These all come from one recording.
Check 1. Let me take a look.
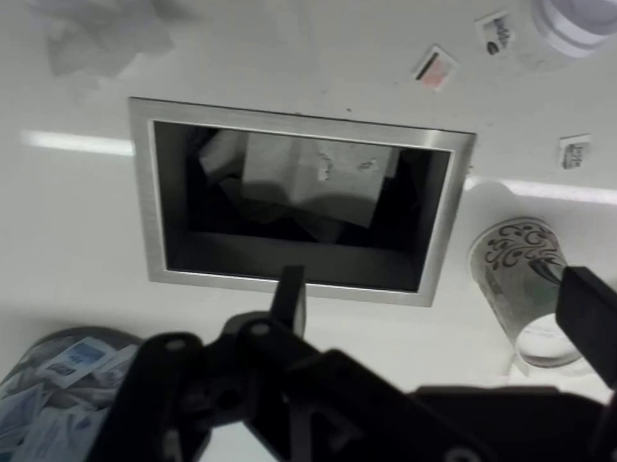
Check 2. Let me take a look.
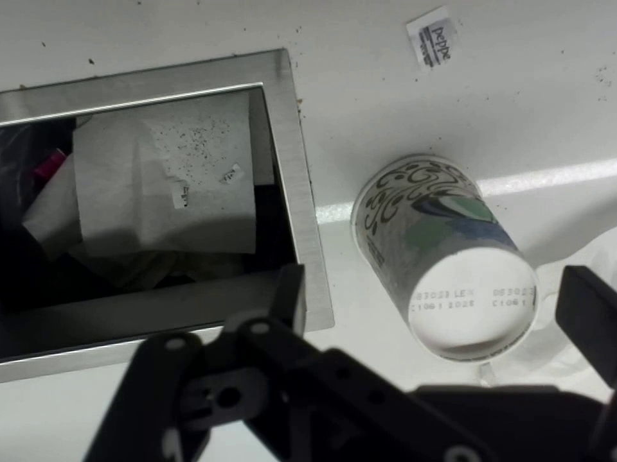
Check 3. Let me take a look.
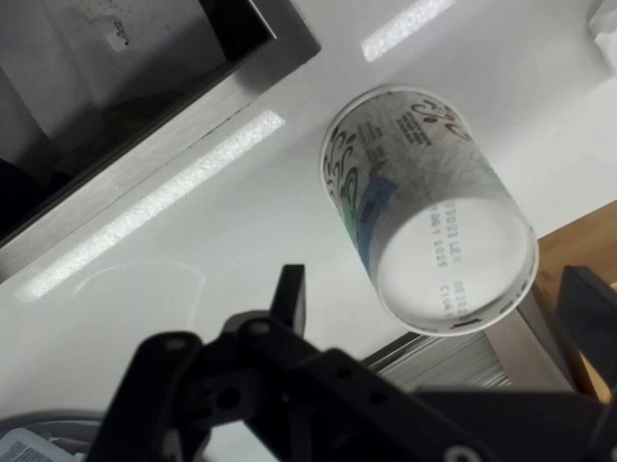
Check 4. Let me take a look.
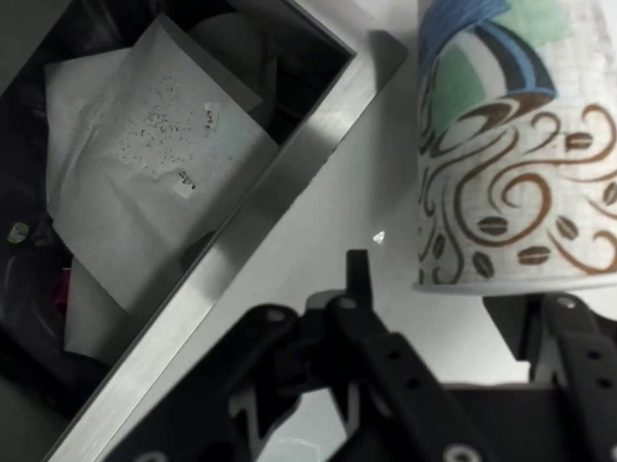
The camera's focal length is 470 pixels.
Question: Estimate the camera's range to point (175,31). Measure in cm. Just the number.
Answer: 36.1

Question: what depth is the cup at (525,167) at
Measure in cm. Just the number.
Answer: 12.2

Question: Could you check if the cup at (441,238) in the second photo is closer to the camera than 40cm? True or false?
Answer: true

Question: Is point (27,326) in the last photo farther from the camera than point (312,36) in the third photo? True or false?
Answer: true

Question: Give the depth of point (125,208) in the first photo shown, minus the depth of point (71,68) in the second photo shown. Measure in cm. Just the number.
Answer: 17.9

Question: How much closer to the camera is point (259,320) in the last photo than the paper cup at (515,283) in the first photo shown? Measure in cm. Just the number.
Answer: 25.1

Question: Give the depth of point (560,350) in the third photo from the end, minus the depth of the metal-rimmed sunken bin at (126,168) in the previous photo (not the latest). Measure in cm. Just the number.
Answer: 4.5

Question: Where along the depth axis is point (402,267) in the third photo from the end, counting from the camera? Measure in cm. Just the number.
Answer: 21.7

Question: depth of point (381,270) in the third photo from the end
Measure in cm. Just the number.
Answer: 24.8

